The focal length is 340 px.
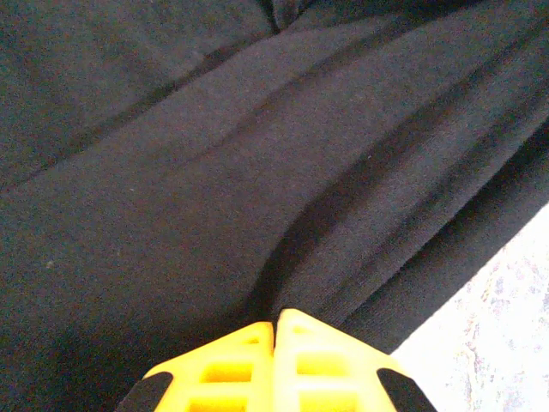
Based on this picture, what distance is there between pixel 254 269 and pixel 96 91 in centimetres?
7.4

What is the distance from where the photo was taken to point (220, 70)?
113mm

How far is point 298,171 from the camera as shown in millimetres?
115

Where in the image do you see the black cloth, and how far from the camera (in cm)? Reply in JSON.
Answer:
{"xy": [214, 172], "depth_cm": 10.7}

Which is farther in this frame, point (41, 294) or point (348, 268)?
point (348, 268)

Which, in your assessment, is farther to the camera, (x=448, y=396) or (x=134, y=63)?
(x=448, y=396)

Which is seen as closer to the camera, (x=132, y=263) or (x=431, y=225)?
(x=132, y=263)

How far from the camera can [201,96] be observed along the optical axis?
11.0 centimetres

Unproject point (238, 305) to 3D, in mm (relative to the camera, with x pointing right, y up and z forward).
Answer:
(-10, -30, 103)

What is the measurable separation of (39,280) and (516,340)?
202mm

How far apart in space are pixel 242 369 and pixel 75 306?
54 mm

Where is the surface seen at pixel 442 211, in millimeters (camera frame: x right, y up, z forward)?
(63, -2, 122)

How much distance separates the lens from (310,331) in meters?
0.078

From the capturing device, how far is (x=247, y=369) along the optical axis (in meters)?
0.070

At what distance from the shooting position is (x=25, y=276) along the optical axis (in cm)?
9.2

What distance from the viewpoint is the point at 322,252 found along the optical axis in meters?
0.107

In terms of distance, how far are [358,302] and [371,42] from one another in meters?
0.097

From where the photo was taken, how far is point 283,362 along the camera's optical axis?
0.215 feet
